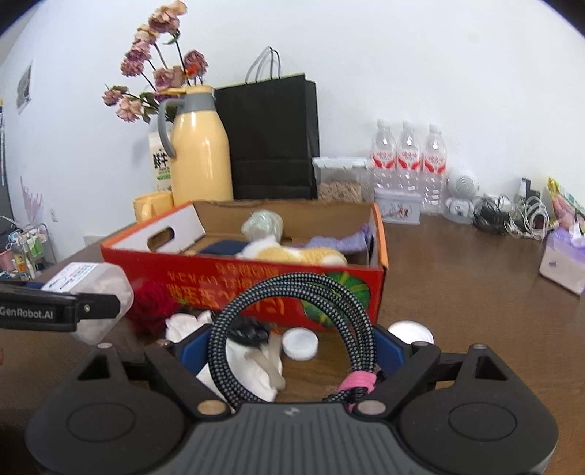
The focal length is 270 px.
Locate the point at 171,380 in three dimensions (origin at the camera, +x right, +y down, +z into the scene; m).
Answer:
(-0.034, 0.032, 0.065)

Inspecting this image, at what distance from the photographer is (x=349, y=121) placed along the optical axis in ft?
1.971

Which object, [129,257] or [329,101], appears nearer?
[129,257]

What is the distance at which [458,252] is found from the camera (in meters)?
0.402

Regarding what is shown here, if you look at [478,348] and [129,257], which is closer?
[478,348]

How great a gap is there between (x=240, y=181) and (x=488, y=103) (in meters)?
0.675

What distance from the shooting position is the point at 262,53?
22.39 inches

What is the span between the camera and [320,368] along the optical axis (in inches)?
8.06

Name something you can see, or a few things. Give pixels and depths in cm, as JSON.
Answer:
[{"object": "yellow thermos jug", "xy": [201, 146], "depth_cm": 49.2}, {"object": "open red cardboard box", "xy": [234, 275], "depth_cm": 23.7}]

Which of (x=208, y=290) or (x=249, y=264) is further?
(x=208, y=290)

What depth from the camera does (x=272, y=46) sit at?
1.819 ft

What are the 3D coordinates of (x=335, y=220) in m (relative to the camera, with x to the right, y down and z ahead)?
(0.067, -0.069, 0.421)

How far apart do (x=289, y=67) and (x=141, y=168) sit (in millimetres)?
627

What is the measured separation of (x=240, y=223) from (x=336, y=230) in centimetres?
16.5

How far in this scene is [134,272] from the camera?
27.2cm

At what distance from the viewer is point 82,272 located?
6.69 inches

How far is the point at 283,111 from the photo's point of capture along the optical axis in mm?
533

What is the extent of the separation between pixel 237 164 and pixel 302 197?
18.4 cm
